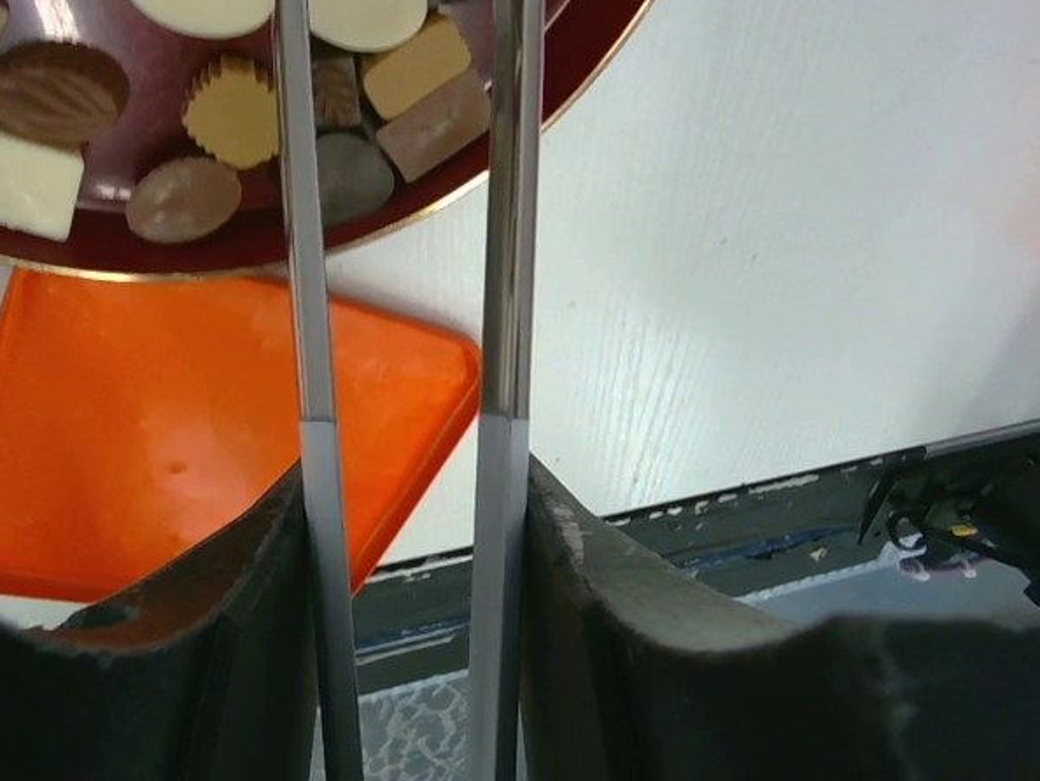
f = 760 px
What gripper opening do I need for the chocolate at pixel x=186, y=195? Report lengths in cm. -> Roughly 3.2 cm
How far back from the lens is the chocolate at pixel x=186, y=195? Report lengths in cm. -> Roughly 22.7 cm
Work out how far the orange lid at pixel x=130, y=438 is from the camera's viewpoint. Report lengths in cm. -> Roughly 30.0 cm
